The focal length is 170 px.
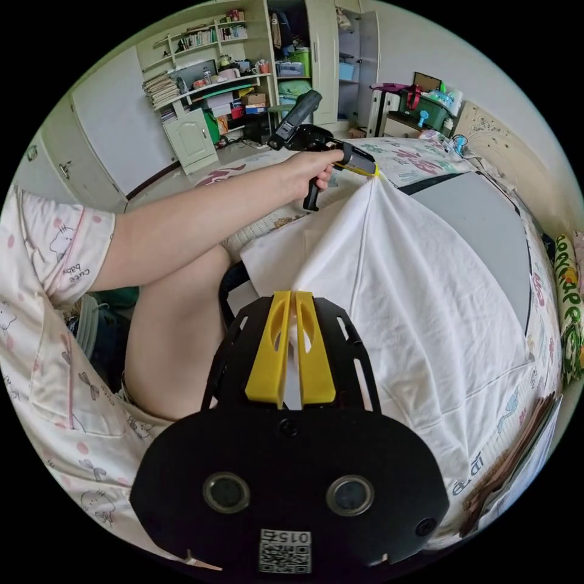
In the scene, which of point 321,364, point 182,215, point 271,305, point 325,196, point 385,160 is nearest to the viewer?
point 321,364

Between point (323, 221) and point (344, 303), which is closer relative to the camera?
point (344, 303)

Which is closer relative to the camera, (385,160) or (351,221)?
(351,221)

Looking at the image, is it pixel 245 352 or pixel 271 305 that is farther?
pixel 271 305

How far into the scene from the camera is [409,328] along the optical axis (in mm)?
149

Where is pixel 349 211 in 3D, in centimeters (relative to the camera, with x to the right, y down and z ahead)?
(7.4, -11.2, 20.2)

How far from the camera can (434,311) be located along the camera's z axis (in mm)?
151

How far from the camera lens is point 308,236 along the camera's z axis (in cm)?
20.5

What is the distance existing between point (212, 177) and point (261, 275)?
12.65 inches

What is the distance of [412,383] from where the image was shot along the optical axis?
0.128 m

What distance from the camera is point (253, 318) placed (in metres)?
0.095

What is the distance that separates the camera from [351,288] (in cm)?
17.4

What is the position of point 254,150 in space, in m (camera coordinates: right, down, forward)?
(-0.432, -1.667, 1.519)

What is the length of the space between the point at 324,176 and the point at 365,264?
0.148m

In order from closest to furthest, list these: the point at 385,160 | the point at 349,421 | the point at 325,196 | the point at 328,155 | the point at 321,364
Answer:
the point at 349,421 → the point at 321,364 → the point at 328,155 → the point at 325,196 → the point at 385,160

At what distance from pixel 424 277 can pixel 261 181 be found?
223 millimetres

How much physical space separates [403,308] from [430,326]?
37 mm

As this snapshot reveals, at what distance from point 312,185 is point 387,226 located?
125mm

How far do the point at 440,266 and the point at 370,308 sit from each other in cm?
12.3

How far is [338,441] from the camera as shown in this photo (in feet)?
0.130

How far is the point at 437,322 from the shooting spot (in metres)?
0.146

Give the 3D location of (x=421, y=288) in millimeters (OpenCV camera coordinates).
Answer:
(147, -10, 164)

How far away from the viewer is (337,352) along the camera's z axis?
75 mm
